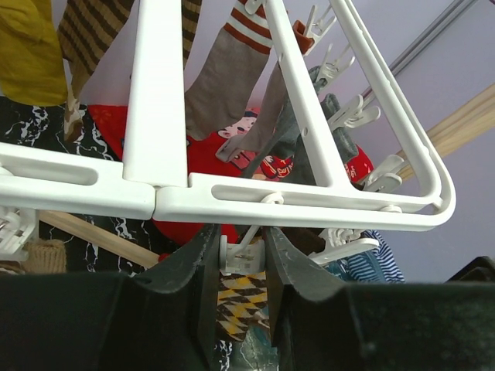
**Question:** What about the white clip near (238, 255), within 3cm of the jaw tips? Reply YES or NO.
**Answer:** YES

